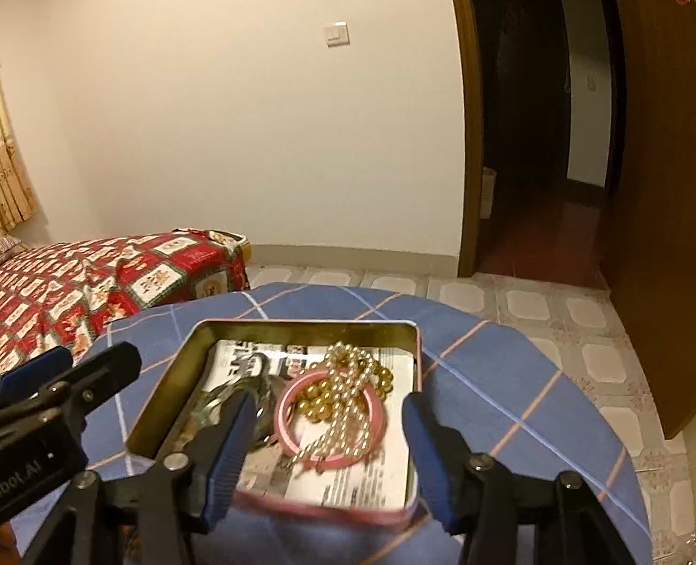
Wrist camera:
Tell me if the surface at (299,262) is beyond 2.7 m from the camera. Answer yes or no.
No.
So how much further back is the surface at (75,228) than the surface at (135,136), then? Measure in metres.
0.3 m.
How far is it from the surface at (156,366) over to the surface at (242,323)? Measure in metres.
0.1 m.
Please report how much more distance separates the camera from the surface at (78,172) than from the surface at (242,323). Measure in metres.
1.3 m.
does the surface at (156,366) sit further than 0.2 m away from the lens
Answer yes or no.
Yes.
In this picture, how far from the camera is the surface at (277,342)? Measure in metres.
0.3 m.
